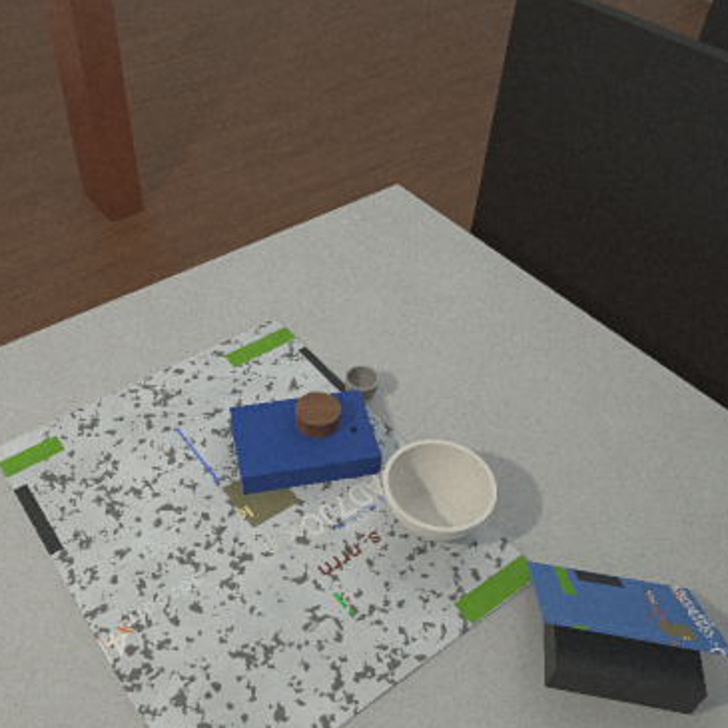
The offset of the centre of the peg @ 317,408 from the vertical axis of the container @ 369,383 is 7.0cm.
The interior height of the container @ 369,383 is 1.4cm.
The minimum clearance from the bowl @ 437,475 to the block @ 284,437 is 1.9cm.
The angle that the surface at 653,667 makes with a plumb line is 90 deg.
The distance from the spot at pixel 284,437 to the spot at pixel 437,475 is 12.9cm.
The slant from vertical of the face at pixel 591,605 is 55 deg.
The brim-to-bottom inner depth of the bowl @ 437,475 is 4.1cm.
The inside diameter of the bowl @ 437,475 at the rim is 7.8cm.
